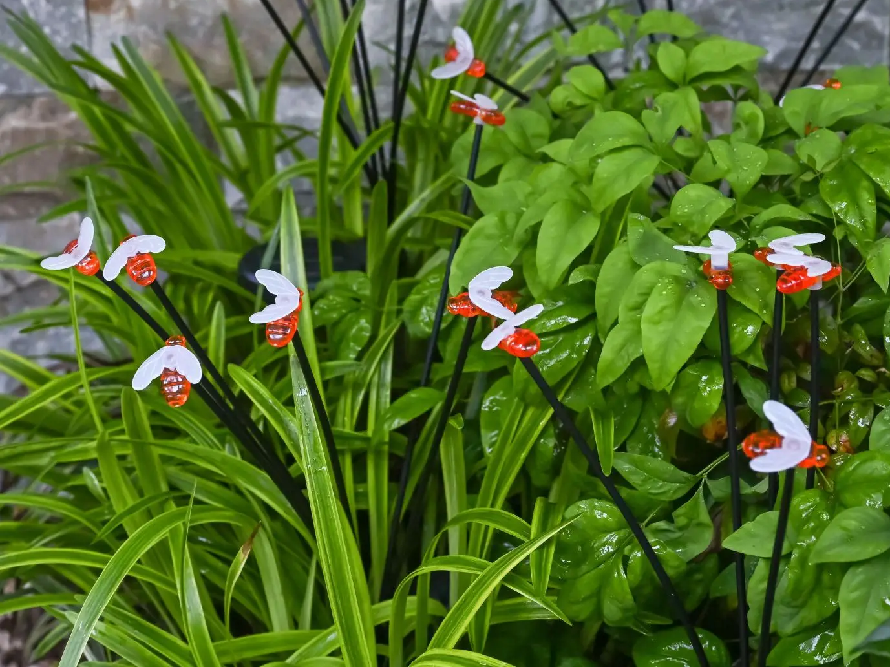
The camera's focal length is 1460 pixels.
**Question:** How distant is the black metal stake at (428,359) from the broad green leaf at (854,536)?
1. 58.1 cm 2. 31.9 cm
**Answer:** 2.

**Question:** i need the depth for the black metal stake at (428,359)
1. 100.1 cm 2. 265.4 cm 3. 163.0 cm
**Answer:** 1.

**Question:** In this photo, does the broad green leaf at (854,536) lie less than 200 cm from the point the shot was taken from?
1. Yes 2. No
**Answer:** 1.

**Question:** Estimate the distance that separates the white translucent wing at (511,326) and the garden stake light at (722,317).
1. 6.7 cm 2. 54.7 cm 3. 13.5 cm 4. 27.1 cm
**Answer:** 3.

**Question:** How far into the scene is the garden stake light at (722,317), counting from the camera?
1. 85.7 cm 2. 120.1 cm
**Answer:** 1.

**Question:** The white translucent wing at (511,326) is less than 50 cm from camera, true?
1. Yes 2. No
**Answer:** 2.

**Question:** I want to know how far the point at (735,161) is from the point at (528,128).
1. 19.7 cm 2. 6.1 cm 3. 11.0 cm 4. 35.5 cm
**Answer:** 1.

